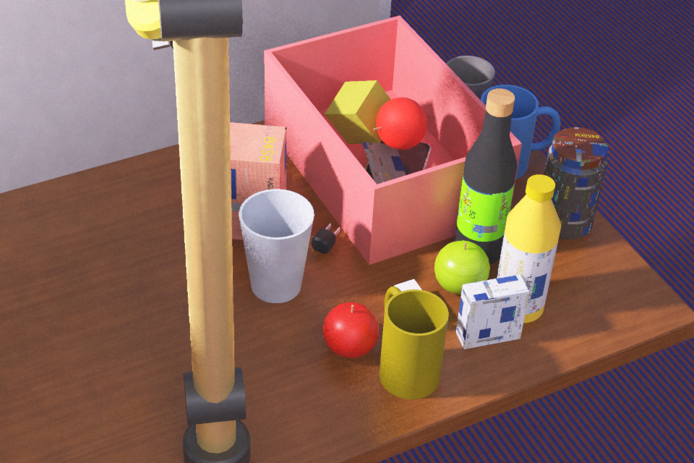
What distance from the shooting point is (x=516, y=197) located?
1.644 metres

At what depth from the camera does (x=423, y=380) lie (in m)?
1.375

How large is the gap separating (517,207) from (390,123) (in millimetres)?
248

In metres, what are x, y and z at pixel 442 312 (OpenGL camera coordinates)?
(0.101, -0.086, -1.364)

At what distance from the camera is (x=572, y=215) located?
5.101 feet

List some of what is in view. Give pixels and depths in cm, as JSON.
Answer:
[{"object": "jar", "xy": [576, 178], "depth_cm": 151.6}, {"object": "bottle", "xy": [489, 179], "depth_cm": 145.7}]

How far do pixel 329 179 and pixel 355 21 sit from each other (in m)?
0.550

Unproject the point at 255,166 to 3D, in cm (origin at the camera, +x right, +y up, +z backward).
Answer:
(-10.6, 7.5, -148.4)

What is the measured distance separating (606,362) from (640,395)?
93.2cm

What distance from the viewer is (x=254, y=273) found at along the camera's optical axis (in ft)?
4.808

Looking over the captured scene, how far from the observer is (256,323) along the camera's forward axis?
1.466 meters

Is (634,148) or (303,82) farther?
(634,148)

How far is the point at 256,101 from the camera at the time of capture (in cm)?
206.6

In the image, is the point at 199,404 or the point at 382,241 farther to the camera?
the point at 382,241

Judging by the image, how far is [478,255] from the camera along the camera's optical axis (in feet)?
4.858

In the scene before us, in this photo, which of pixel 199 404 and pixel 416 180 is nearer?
pixel 199 404

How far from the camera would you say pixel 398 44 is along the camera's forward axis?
1739mm

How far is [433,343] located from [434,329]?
0.056 m
